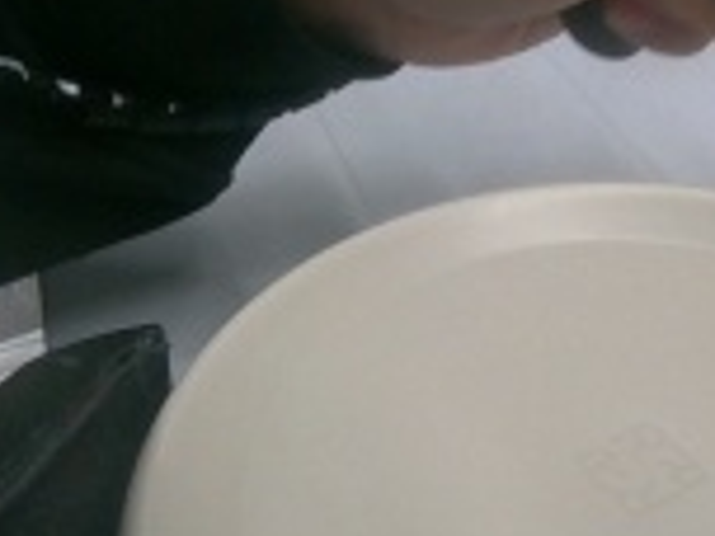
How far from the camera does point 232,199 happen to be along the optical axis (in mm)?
371

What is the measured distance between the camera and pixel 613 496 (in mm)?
71

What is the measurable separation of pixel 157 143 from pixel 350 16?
61 mm

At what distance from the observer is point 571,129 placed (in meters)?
0.371

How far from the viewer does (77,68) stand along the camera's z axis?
0.841 ft

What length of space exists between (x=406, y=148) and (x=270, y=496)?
1.023ft

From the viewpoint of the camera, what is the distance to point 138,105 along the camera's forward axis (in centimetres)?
25.8

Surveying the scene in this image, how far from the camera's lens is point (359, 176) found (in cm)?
37.0

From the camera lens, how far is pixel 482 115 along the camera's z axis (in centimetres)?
38.8

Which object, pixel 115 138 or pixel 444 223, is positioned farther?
pixel 115 138

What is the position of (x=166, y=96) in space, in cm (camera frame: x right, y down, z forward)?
(-4.4, -4.1, 25.8)

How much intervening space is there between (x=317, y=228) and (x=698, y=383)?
27.5 cm

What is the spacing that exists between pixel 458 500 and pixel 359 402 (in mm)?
12

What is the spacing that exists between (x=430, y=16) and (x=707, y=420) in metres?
0.166

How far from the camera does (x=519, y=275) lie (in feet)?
0.288

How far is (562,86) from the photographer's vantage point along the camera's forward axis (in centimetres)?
39.4

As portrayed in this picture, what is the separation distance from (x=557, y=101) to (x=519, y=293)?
1.032ft

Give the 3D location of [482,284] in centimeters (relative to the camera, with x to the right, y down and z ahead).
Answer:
(1.1, 0.1, 8.7)

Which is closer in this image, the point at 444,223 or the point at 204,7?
the point at 444,223

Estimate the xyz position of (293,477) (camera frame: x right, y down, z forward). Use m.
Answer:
(-0.004, 0.015, 0.075)
